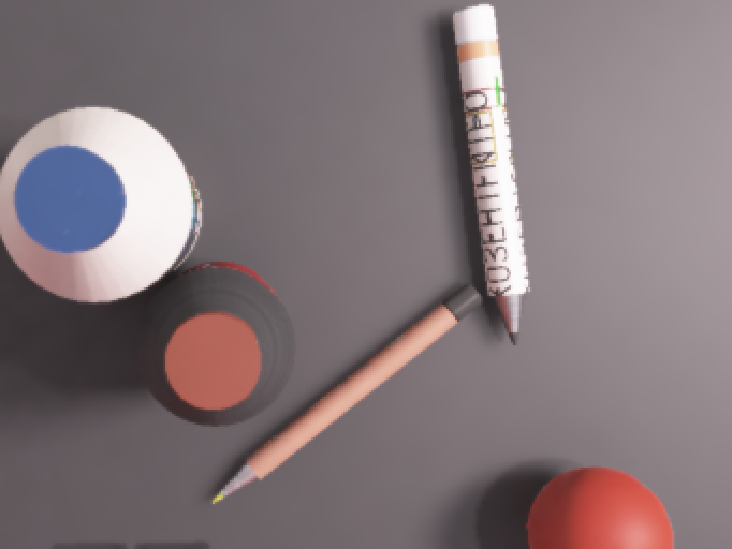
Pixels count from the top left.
### Need to know the nearer one: the marker located at (492, 164) or the bottle located at (215, 344).
The bottle

### What is the depth value of the pen located at (355, 389)?
Approximately 41.2 cm

### How far apart, point to point, are the ball located at (599, 537) and the marker located at (492, 164)?
Approximately 15.7 cm

### Estimate the distance from the camera to the surface at (415, 131).
Approximately 42.3 cm

### Guess how far the ball located at (599, 537) is from the lens.
Approximately 38.4 cm

### Please tell me the depth of the surface at (484, 462) as seen from the camera.
Approximately 43.3 cm

